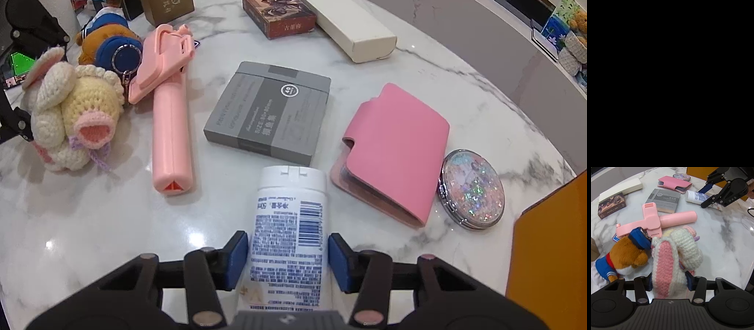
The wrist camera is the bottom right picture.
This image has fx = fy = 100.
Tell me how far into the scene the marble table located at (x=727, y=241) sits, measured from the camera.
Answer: 20.9 cm
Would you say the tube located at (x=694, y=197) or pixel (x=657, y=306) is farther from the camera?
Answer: The tube located at (x=694, y=197)
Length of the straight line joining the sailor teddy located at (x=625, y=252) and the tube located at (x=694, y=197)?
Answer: 21.4 cm
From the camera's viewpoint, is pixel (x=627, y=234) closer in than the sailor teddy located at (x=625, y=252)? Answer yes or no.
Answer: No
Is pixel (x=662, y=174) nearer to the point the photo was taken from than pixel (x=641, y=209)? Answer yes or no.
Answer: No
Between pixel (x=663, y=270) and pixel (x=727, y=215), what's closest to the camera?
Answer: Pixel (x=663, y=270)
